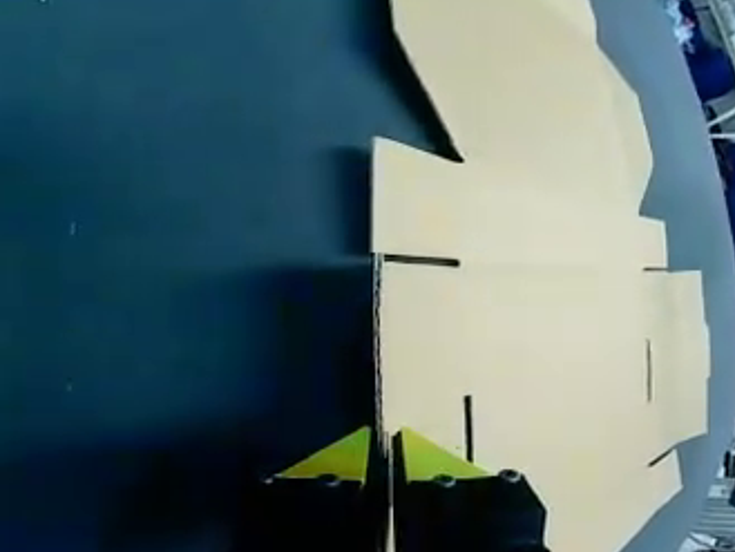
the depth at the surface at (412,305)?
147 mm.

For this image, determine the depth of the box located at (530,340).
179 mm.

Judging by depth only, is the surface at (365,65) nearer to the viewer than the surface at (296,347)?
No.

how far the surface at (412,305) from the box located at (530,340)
63 mm.

